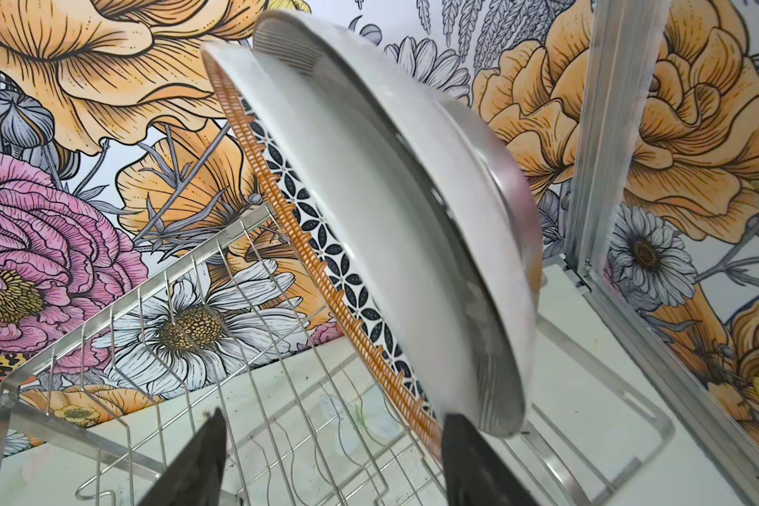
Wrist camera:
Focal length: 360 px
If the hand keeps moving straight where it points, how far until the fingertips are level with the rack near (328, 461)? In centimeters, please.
22.9 cm along the approach axis.
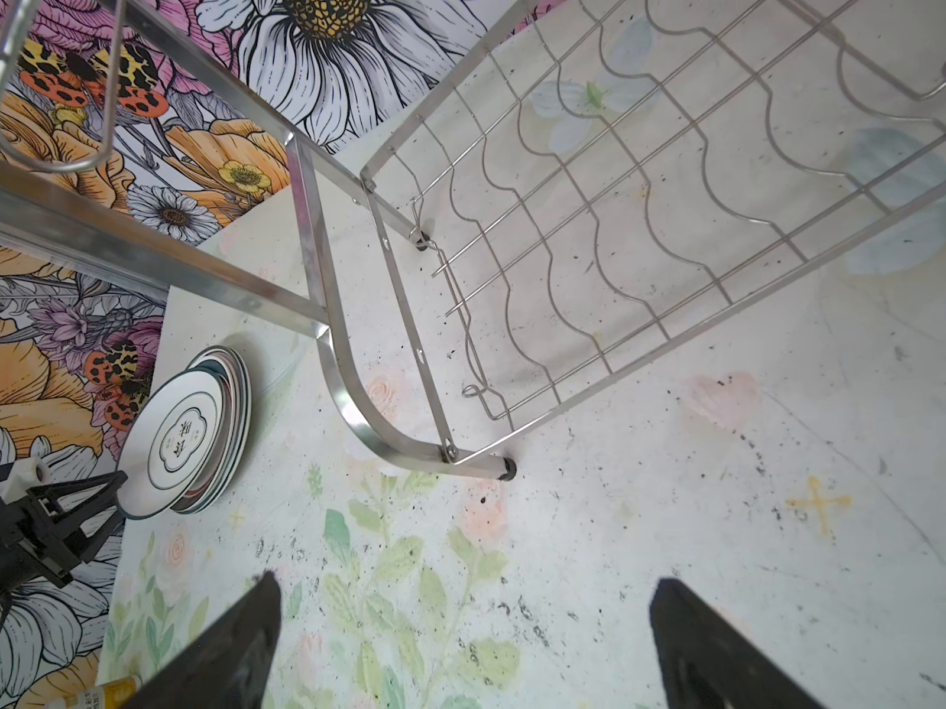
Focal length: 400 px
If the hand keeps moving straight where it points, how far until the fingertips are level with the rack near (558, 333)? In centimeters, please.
22.0 cm along the approach axis.
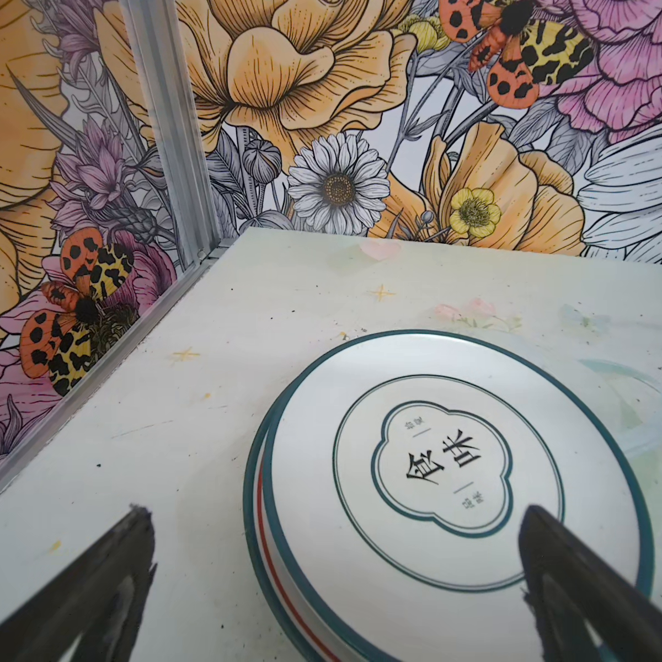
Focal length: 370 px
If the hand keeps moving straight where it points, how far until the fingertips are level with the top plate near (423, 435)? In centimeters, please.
10.0 cm along the approach axis.
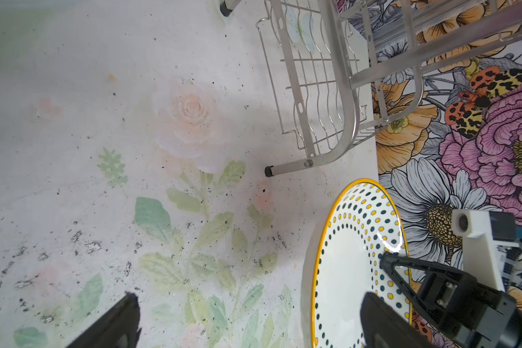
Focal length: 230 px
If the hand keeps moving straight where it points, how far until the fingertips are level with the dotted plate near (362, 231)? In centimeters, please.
15.3 cm along the approach axis.
